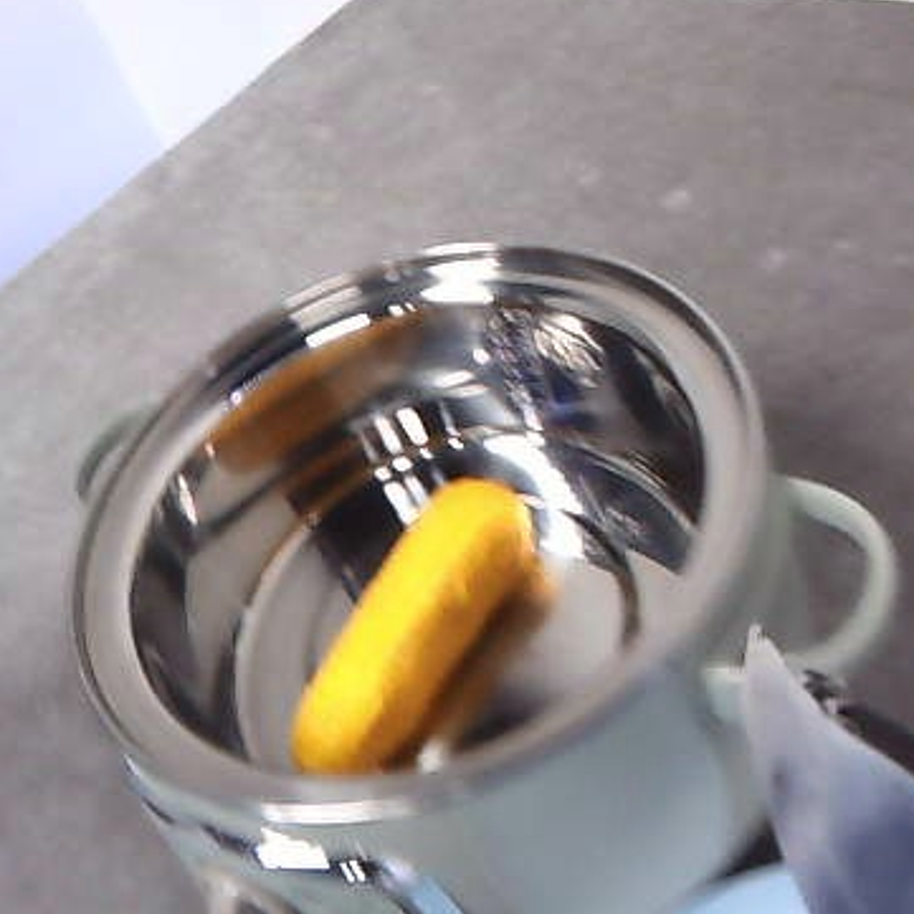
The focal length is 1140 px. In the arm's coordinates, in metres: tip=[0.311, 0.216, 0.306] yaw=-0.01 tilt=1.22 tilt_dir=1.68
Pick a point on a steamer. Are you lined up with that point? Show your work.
Steamer: at (548, 854)
Going straight down, the gripper lands: below the picture
Offset right in the picture ≈ -0.004 m
Offset up in the picture ≈ 0.082 m
Picture right, in the arm's axes = (cos(yaw), sin(yaw)) = (cos(-0.01), sin(-0.01)) = (1.000, -0.010)
Picture up, in the arm's axes = (-sin(yaw), cos(yaw)) = (0.010, 1.000)
Move = offset right · picture right + offset up · picture up = -0.004 · (1.000, -0.010) + 0.082 · (0.010, 1.000) = (-0.003, 0.082) m
Goal = tip + move = (0.311, 0.216) + (-0.003, 0.082) = (0.308, 0.298) m
Distance to move = √((-0.003)² + 0.082²) = 0.082 m
Lined up (within 0.02 m)? 0.082 ≥ 0.02, so no
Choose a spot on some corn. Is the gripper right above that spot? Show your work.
Corn: at (416, 621)
Going straight down, the gripper lands: below the picture
Offset right in the picture ≈ -0.040 m
Offset up in the picture ≈ 0.179 m
Picture right, in the arm's axes = (cos(yaw), sin(yaw)) = (cos(-0.01), sin(-0.01)) = (1.000, -0.010)
Picture up, in the arm's axes = (-sin(yaw), cos(yaw)) = (0.010, 1.000)
Move = offset right · picture right + offset up · picture up = -0.040 · (1.000, -0.010) + 0.179 · (0.010, 1.000) = (-0.038, 0.179) m
Goal = tip + move = (0.311, 0.216) + (-0.038, 0.179) = (0.273, 0.395) m
Distance to move = √((-0.038)² + 0.179²) = 0.183 m
Lined up (within 0.02 m)? 0.183 ≥ 0.02, so no
